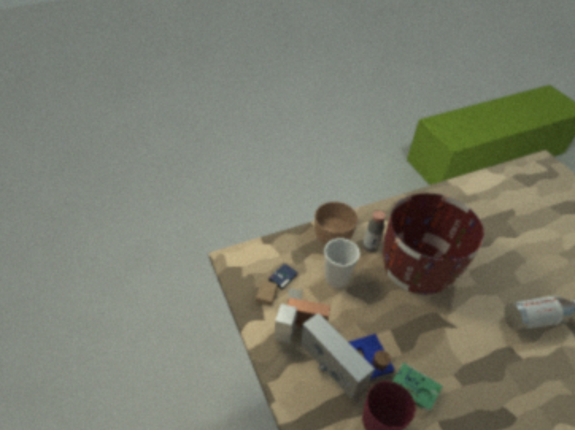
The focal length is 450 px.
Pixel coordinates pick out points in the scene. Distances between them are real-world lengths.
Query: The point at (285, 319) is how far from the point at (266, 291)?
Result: 5.6in
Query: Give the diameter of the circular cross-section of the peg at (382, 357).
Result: 1.4in
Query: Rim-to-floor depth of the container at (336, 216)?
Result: 2.3in
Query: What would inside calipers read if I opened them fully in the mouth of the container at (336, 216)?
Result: 4.4in
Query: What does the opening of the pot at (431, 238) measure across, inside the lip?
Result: 8.3in
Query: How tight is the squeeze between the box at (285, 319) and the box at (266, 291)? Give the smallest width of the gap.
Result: 2.0in
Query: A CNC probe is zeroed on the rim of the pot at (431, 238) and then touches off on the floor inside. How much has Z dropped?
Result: 6.4in
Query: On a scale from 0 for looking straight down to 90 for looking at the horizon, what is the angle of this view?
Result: 44°
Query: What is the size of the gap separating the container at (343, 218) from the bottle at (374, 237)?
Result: 1.2in
